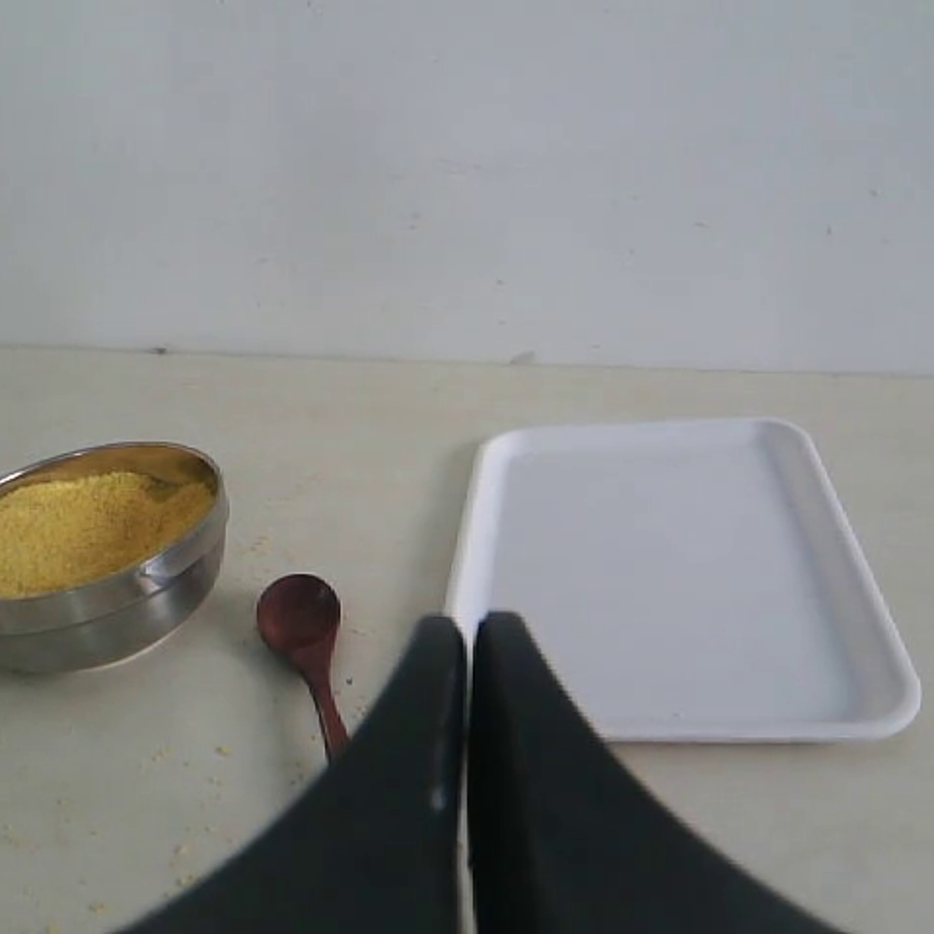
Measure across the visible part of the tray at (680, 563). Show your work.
Actual span ~ 19.8 cm
Edge pixels: (450, 579), (874, 579)
Span in pixels = 874 - 450 = 424 px
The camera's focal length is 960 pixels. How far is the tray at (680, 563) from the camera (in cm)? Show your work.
Depth = focal length * actual span / span in pixels = 960 * 19.8 / 424 = 44.8 cm
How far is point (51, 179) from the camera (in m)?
0.758
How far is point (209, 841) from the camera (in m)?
0.360
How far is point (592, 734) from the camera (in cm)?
8.9
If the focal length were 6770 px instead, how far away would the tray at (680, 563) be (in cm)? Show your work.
Depth = focal length * actual span / span in pixels = 6770 * 19.8 / 424 = 316.1 cm
